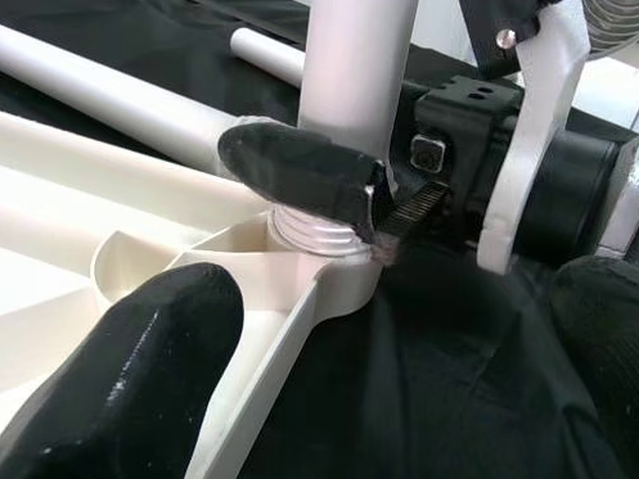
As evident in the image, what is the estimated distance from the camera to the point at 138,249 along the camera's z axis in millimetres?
212

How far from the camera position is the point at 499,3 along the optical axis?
146 millimetres

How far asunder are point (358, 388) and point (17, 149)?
190 millimetres

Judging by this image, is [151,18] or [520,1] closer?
[520,1]

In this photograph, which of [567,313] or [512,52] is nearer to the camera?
[567,313]

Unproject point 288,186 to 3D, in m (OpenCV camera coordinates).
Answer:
(-0.010, -0.017, 0.173)

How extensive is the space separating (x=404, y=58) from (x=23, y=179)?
18.1cm

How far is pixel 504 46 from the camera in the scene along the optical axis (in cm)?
15.1

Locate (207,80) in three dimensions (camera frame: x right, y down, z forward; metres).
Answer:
(-0.088, -0.127, 0.426)

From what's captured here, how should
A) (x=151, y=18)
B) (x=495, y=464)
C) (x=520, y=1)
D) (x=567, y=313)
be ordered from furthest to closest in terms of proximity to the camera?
(x=151, y=18)
(x=495, y=464)
(x=520, y=1)
(x=567, y=313)

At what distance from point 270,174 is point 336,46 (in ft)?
0.16

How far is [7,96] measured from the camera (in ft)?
1.14

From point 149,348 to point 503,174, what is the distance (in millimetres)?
126

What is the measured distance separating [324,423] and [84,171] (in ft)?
0.51

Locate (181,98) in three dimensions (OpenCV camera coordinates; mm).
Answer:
(-76, -79, 298)

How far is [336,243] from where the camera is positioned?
0.664ft

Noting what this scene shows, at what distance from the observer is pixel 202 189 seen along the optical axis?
232 millimetres

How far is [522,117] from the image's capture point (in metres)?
0.15

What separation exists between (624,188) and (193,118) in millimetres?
209

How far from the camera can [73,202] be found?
239 millimetres

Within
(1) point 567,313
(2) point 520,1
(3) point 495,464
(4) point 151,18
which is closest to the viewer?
(1) point 567,313

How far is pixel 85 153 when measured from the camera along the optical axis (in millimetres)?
242

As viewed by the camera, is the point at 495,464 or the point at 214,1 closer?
the point at 495,464
